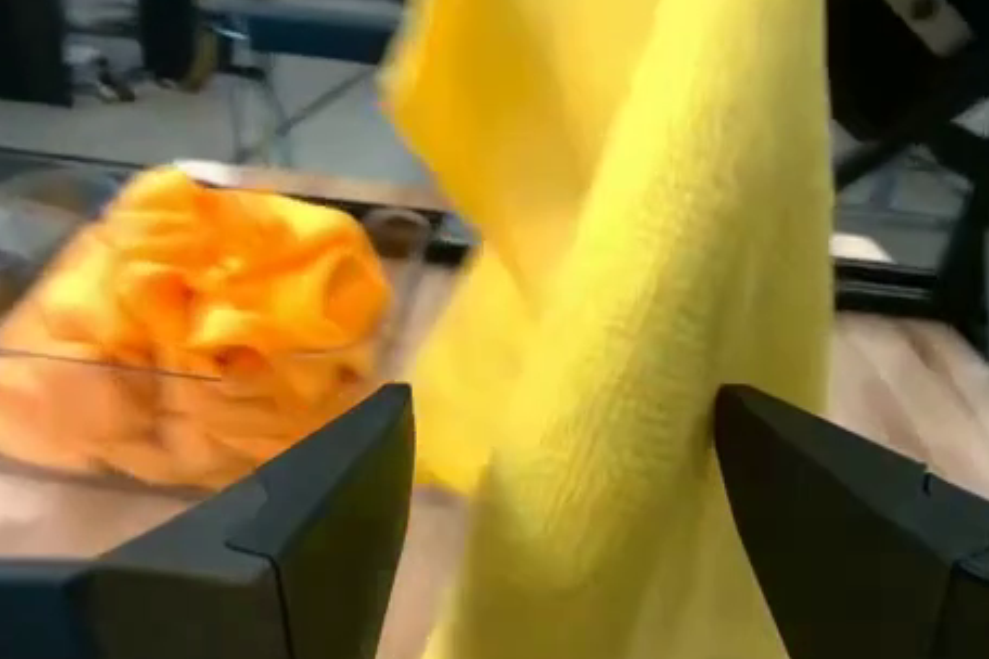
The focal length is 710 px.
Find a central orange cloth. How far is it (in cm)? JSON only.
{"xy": [187, 341], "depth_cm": 30.2}
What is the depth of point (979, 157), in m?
0.546
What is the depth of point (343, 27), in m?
0.892
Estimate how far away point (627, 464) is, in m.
0.096
